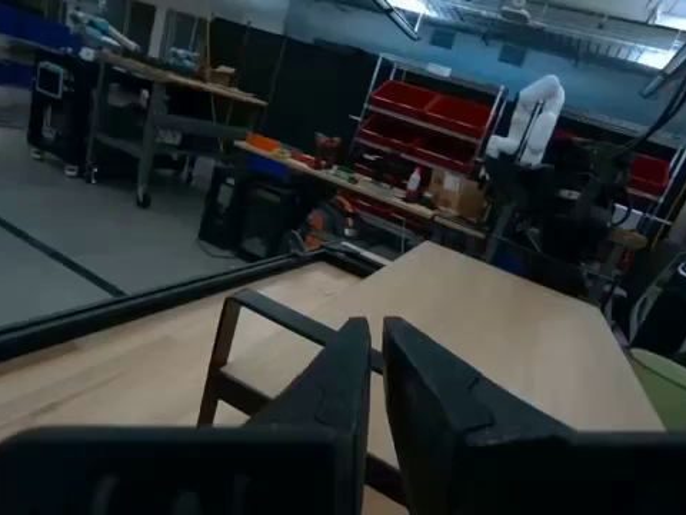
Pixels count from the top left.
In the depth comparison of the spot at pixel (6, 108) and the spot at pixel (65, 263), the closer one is the spot at pixel (65, 263).
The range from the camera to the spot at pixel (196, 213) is 3.83 metres.
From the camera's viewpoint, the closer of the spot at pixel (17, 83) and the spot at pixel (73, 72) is the spot at pixel (73, 72).
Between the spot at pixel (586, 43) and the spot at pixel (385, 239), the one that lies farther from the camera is the spot at pixel (586, 43).
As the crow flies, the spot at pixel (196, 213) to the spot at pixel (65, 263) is 1.57 metres.
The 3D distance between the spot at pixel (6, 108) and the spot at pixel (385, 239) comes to 4.13 metres.
